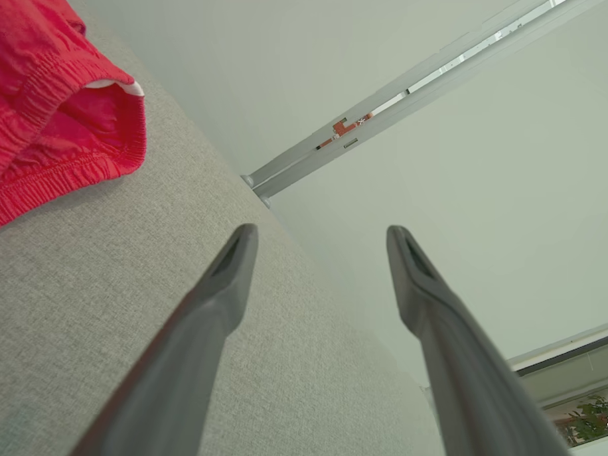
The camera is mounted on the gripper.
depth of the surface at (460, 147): 71.2cm
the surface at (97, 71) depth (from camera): 16.4cm
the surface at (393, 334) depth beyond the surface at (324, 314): 59.7cm
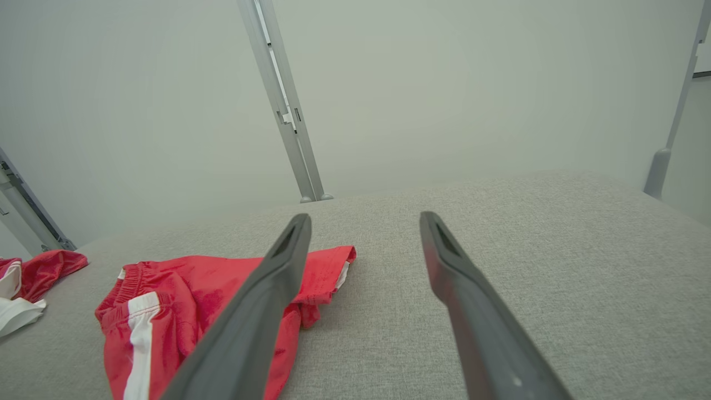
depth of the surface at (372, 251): 33.6cm
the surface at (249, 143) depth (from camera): 79.5cm
